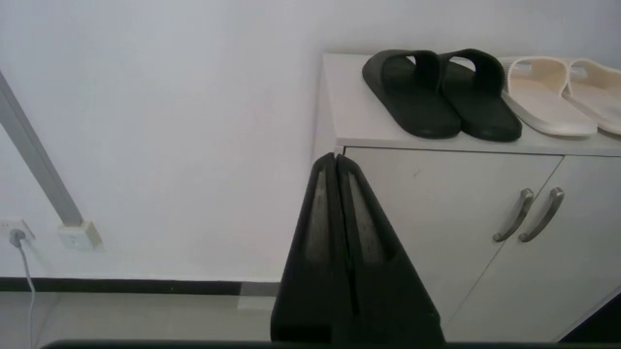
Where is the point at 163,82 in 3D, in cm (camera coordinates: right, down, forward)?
(-23.0, -15.1, 50.0)

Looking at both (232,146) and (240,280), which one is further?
(240,280)

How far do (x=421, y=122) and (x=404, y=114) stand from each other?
0.057 feet

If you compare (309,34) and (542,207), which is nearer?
(542,207)

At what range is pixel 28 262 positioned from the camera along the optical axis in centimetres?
74.2

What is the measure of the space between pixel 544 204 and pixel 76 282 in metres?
0.980

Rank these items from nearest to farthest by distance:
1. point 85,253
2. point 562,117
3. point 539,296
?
point 562,117 < point 539,296 < point 85,253

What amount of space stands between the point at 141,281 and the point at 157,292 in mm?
55

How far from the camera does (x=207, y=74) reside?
496 mm

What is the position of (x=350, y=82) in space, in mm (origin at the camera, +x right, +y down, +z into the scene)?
(51, -113, 376)

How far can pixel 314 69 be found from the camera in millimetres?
495

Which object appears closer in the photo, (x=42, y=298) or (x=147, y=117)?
(x=147, y=117)

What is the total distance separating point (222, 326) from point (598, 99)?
0.840 m

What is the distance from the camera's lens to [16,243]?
0.691 meters

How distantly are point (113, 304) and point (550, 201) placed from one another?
36.93 inches

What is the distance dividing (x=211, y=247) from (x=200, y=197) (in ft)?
0.510

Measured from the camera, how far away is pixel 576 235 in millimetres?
383

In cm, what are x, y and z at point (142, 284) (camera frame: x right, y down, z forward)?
(-42.1, 27.3, 79.5)

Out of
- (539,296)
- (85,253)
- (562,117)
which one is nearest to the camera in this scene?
(562,117)

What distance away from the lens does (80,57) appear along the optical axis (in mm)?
474

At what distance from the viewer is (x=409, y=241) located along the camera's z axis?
37.1cm

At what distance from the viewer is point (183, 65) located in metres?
0.487

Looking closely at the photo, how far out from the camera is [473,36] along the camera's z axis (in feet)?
1.593
